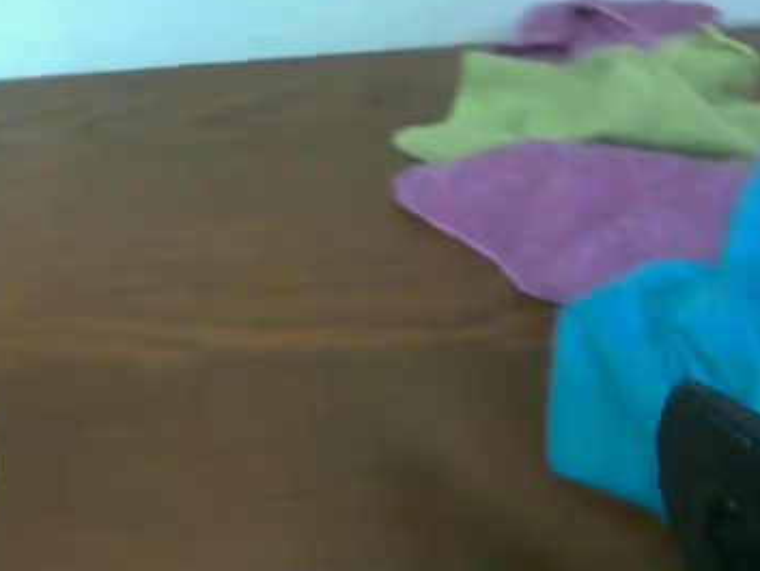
Where would you grab the blue cloth seen at x=720, y=324, its right or left side, to pull it in toward the middle of the image?
Left
Suppose the light green cloth seen at x=657, y=100 gets nudged to the right in the picture; would it end up more centred?
No
If this photo were cropped to just its right half, would most of the blue cloth seen at x=720, y=324 survive the crop?
Yes
